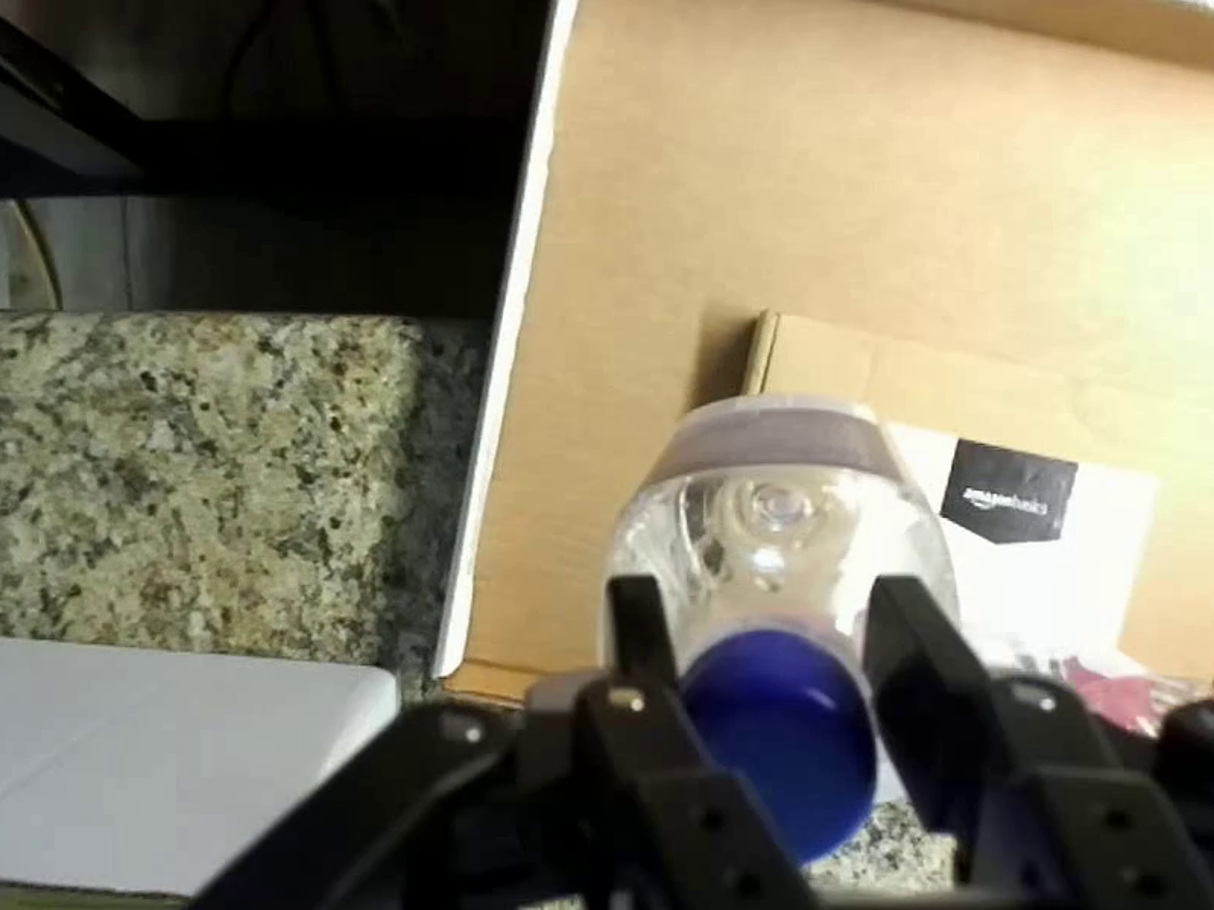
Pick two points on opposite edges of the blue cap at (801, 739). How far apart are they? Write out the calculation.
Real span ≈ 3.1 cm
Edge pixels: (720, 642), (866, 817)
Apparent span = √((866 − 720)² + (817 − 642)²) = 228 px
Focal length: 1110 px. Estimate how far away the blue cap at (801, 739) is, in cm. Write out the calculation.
Depth = focal length × real span / apparent span = 1110 × 3.1 / 228 = 15.1 cm
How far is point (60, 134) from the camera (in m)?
1.026
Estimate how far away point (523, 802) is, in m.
0.117
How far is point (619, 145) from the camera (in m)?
0.479
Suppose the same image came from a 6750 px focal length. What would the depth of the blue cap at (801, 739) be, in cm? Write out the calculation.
Depth = focal length × real span / apparent span = 6750 × 3.1 / 228 = 91.8 cm
